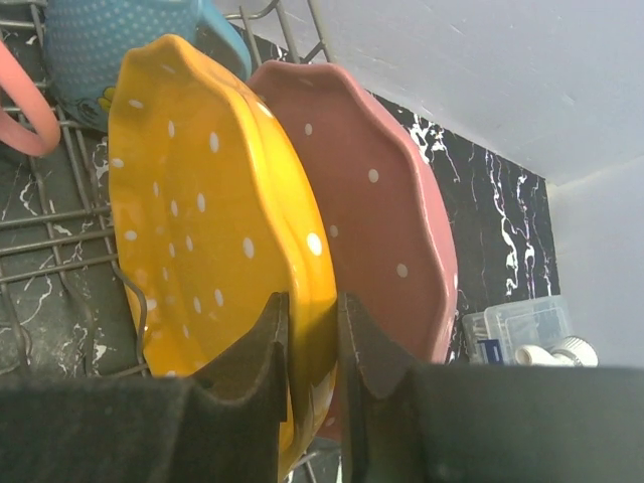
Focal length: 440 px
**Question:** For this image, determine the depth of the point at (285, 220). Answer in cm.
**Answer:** 13.3

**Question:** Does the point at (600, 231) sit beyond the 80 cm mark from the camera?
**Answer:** no

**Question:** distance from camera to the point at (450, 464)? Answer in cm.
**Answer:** 3.0

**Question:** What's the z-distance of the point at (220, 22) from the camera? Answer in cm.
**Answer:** 25.2

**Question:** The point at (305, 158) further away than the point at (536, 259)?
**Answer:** no

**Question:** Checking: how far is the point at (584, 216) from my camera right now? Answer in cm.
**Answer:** 59.7

